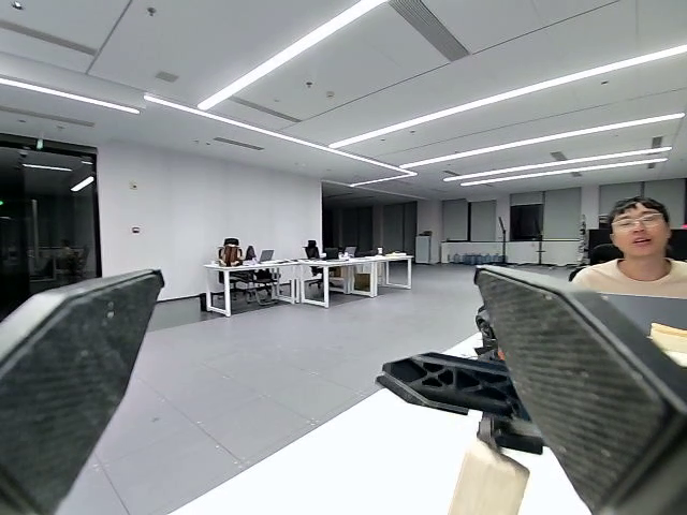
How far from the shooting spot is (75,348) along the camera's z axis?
0.237 feet

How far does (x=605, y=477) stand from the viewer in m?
0.065

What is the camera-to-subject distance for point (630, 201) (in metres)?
1.146

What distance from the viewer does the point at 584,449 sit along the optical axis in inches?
2.76

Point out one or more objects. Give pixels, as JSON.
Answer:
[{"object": "grey floor", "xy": [269, 376]}]

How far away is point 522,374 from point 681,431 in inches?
1.40

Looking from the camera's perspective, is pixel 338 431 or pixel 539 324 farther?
pixel 338 431

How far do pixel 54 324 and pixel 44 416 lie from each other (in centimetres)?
2.0

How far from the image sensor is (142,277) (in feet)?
0.294

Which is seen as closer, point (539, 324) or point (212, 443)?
point (539, 324)

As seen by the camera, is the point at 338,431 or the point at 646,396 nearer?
the point at 646,396

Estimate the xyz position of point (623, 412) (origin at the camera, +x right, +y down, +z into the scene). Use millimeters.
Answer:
(53, 26, 61)

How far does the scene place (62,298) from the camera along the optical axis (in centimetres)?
7.0

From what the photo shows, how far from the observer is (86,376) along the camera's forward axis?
2.98 inches

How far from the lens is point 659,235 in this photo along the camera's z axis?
42.21 inches

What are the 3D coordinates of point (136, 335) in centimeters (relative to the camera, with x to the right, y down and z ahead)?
(-5.7, 1.8, 9.1)

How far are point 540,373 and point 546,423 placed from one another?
13 millimetres
